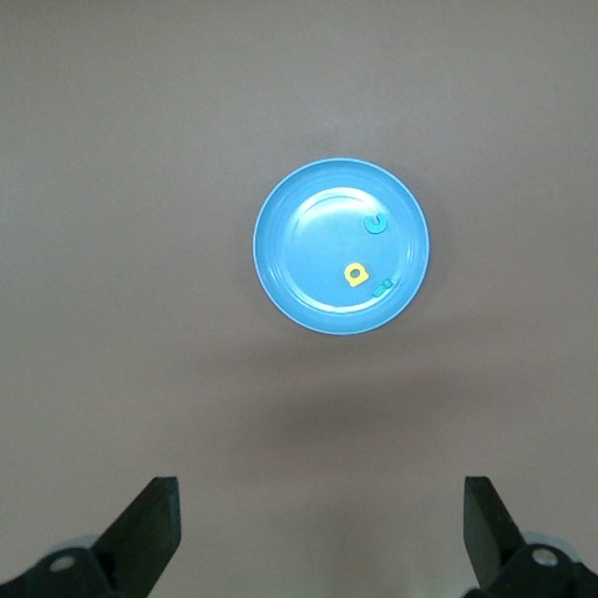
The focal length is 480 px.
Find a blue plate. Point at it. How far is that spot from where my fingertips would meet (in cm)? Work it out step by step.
Where the fingertips would meet: pixel (323, 487), depth ≈ 16.4 cm
Blue plate: pixel (340, 236), depth ≈ 55.8 cm
Ahead = object depth - fingertip depth = 55.8 - 16.4 = 39.4 cm
Right of the fingertips ≈ -0.5 cm
Down from the fingertips ≈ -14.1 cm
Total distance = √(ahead² + right² + down²) = √(39.4² + (-0.5)² + (-14.1)²) = 41.8 cm
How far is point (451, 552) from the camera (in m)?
0.63
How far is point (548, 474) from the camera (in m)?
0.62
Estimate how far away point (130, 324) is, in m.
0.58
